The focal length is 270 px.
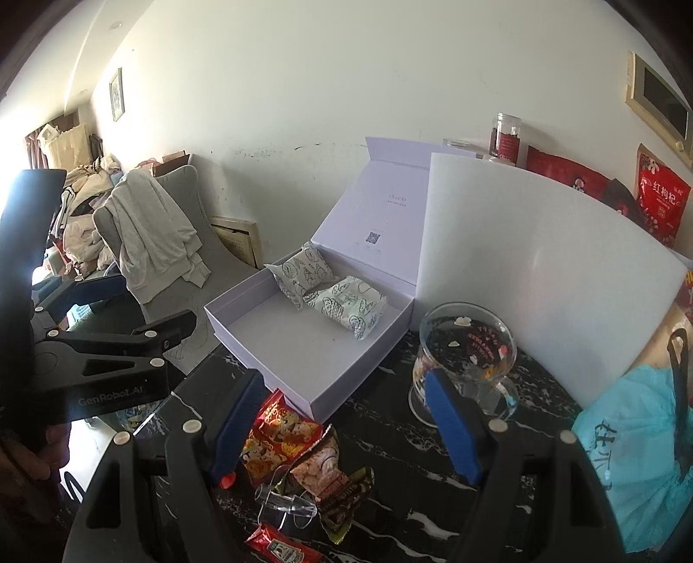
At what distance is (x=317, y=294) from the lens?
0.393m

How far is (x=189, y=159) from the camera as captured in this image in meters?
0.906

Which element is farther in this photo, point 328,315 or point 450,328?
point 328,315

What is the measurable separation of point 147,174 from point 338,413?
0.965m

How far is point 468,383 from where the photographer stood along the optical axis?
18.7 cm

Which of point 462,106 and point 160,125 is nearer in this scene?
point 462,106

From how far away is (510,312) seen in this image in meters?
0.319

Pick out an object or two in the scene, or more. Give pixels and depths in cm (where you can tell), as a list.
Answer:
- open lilac box (342,389): 28.0 cm
- cyan bag (636,450)
- glass mug (463,359)
- clear tube (286,502)
- ketchup sachet (281,543)

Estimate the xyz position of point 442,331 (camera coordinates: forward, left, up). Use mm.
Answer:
(255, -99, -31)

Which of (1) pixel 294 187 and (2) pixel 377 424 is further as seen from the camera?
(1) pixel 294 187

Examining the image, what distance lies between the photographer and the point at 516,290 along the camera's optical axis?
0.297 m

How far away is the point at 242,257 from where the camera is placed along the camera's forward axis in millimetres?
1048

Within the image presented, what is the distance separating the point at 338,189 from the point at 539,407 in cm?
66.7

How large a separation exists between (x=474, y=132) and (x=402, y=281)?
0.369 metres

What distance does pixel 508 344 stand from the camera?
8.43 inches

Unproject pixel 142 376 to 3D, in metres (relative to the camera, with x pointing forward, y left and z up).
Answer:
(0.087, 0.088, -0.033)

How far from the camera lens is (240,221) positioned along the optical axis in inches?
37.89

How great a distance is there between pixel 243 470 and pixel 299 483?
93 millimetres
